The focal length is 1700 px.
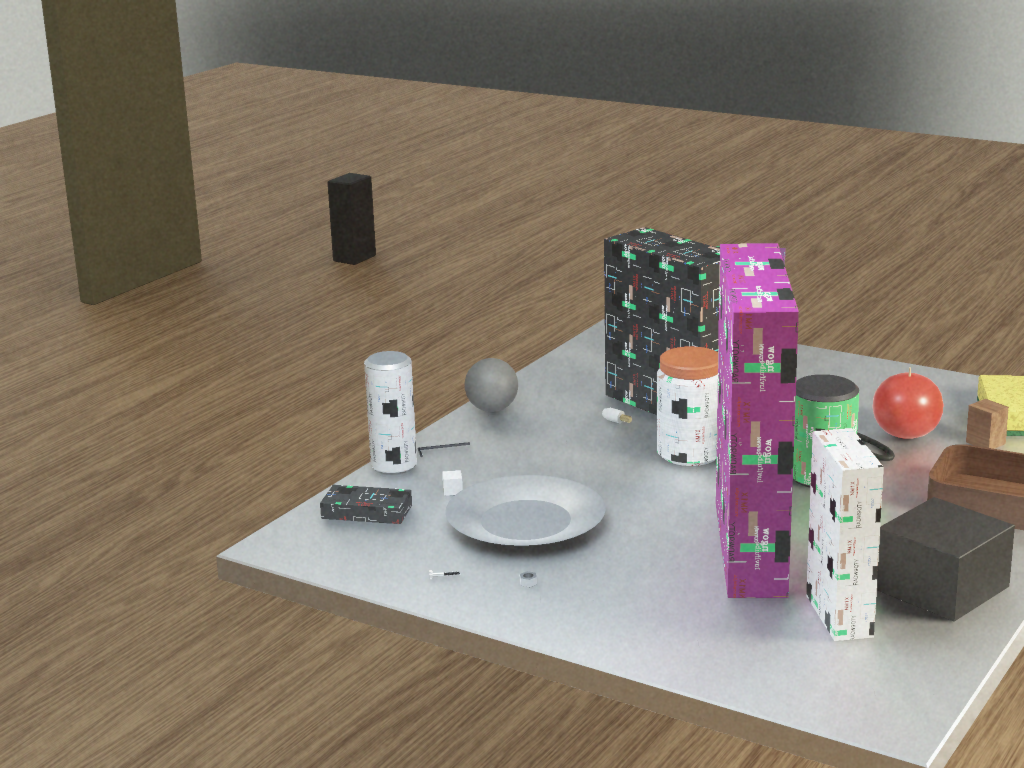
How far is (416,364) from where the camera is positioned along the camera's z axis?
429.2cm

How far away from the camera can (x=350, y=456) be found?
3.774 m

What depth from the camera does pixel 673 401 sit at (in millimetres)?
1910

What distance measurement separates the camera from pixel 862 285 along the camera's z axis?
476.4 cm

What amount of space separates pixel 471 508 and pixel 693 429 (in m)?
0.276

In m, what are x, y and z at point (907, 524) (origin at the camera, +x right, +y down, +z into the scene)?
(0.381, 0.135, 1.637)

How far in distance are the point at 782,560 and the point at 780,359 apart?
207 millimetres

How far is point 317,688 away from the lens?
2.882 m

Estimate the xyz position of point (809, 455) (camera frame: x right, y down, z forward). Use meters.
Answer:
(0.326, 0.078, 1.859)

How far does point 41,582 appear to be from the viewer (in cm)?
326.5

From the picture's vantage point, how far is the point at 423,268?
502.6 cm

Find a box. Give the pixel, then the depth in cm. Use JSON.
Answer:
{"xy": [844, 533], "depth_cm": 152.8}

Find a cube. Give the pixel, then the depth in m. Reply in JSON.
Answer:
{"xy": [452, 482], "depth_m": 1.878}

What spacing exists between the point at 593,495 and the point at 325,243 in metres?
3.562

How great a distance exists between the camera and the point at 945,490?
1790 millimetres

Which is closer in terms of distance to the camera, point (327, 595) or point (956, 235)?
point (327, 595)

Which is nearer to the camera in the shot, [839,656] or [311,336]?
[839,656]

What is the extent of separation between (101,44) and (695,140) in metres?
2.516

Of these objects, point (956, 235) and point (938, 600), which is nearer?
point (938, 600)
